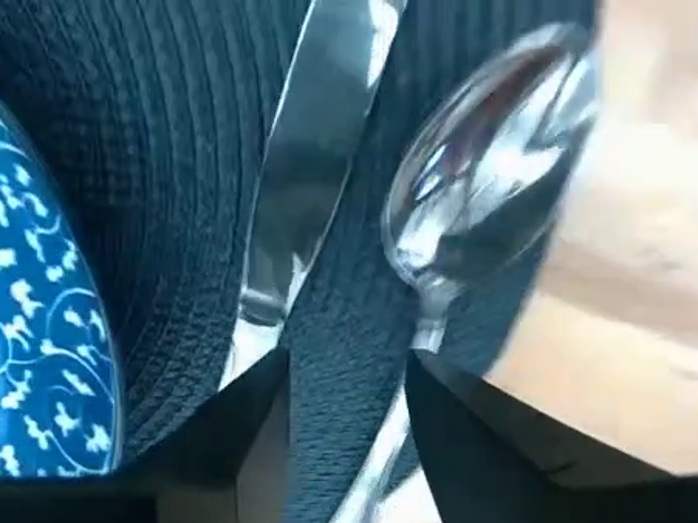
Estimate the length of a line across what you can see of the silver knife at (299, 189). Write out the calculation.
Real size ≈ 1.8 cm
Endpoints: (260, 176), (338, 203)
Size in pixels = √((338 − 260)² + (203 − 176)²) = 83 px
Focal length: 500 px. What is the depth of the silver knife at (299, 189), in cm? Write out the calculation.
Distance = focal length × real size ÷ size in pixels = 500 × 1.8 ÷ 83 = 10.8 cm
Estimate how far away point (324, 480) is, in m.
0.15
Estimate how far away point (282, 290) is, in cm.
12.3
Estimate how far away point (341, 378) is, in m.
0.13
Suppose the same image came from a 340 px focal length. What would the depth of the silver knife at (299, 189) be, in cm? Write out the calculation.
Distance = focal length × real size ÷ size in pixels = 340 × 1.8 ÷ 83 = 7.4 cm
